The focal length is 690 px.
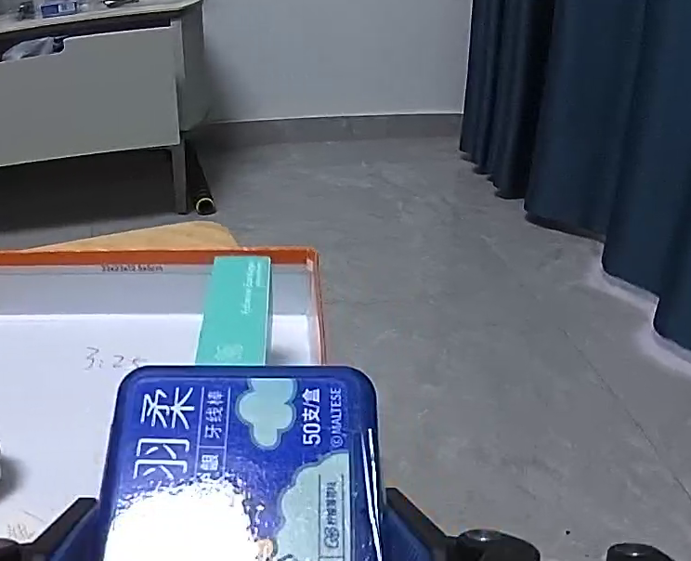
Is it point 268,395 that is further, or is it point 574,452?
point 574,452

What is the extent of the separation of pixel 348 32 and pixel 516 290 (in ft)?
2.615

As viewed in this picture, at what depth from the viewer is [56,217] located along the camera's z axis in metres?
1.346

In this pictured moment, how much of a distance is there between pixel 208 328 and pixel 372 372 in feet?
2.291

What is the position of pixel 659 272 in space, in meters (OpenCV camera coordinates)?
(0.565, -0.024, 1.153)

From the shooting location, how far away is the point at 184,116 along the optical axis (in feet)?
4.066

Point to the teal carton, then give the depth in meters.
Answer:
(238, 308), 0.315 meters

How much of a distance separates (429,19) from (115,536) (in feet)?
5.614

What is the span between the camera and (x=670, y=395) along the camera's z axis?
0.974 m

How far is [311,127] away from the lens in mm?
1739

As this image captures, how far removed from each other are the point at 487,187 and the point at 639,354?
64.9cm

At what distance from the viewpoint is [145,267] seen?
40.8 centimetres

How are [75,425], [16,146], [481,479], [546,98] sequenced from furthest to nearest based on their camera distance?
1. [546,98]
2. [16,146]
3. [481,479]
4. [75,425]

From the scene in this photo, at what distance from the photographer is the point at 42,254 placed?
401 mm

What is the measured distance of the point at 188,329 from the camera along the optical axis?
40.9 cm

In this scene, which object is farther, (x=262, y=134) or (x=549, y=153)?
(x=262, y=134)

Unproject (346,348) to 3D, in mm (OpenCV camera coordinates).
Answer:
(2, 101, 1034)

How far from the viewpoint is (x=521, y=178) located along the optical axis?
1.527 m
